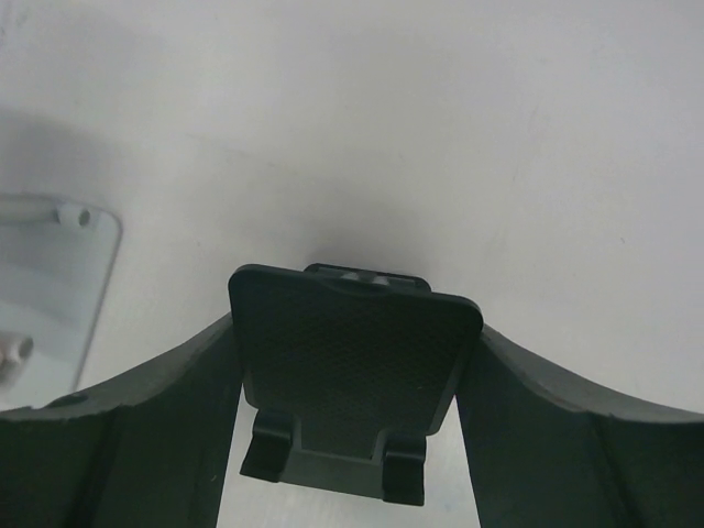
Q: What's the depth to the spot at pixel [205, 279]? A rough figure will do.
A: 242 mm
Q: Is the spot at pixel [450, 395] nearer to the camera than the spot at pixel [601, 354], or the other way round?
A: the spot at pixel [450, 395]
Q: Report the depth value at the spot at pixel [165, 266]. A rough figure will do.
A: 242 mm
Q: i need the depth for the spot at pixel [149, 277]
A rough figure will do.
A: 241 mm
Q: i need the depth for the spot at pixel [595, 83]
A rough figure will do.
A: 260 mm
Q: How distant is the spot at pixel [601, 354] from the spot at pixel [208, 18]? A rough figure will do.
A: 306 mm
Q: For this image, determine the depth of the spot at pixel [208, 18]. A rough figure will do.
A: 259 mm
Q: Find the real distance, not the image one, between the spot at pixel [149, 277] and the spot at pixel [165, 266]. A rough figure will do.
A: 11 mm
